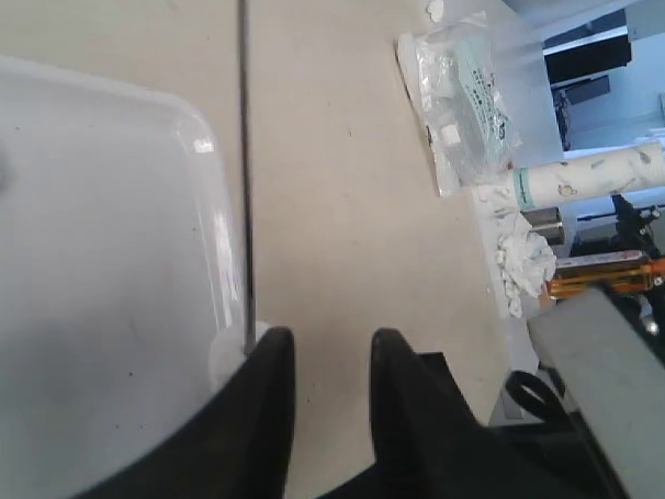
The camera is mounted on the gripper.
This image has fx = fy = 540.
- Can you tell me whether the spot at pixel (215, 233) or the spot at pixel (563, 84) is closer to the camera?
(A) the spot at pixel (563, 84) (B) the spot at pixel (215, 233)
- (B)
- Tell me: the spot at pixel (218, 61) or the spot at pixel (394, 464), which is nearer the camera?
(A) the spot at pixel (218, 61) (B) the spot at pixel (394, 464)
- (B)
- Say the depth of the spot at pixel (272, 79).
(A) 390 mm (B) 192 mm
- (A)
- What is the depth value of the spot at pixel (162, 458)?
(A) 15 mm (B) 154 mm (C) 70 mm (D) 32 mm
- (C)
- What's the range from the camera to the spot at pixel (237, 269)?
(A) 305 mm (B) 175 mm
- (A)
